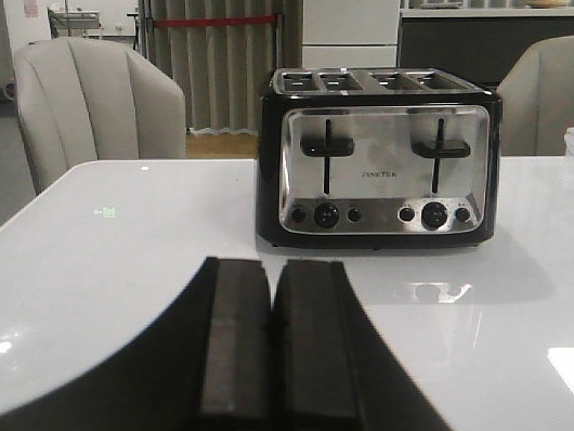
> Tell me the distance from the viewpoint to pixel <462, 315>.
Around 0.48m.
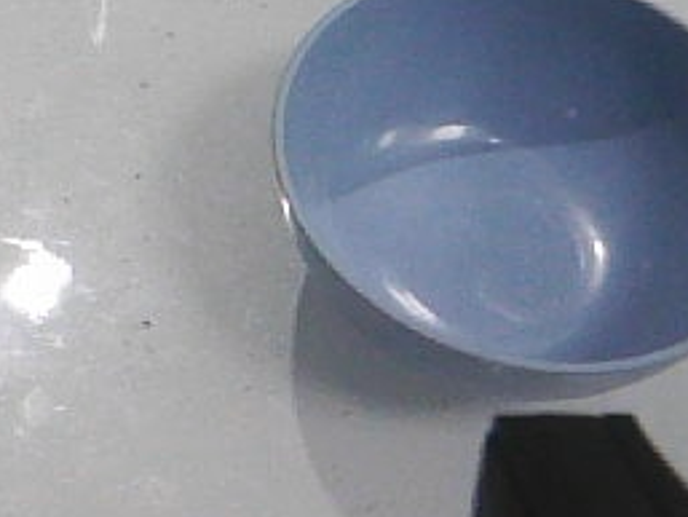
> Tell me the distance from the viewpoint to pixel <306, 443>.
Around 0.36m.
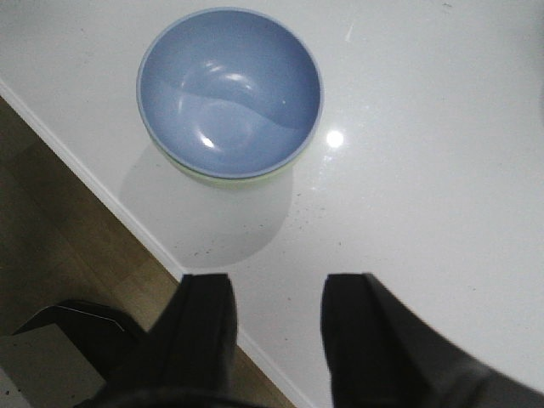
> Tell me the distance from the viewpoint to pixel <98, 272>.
Around 1.03m.
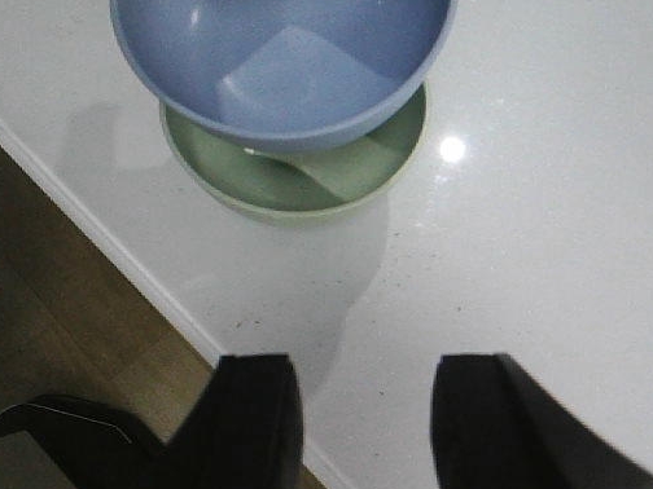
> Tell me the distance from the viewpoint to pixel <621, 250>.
Around 0.36m.
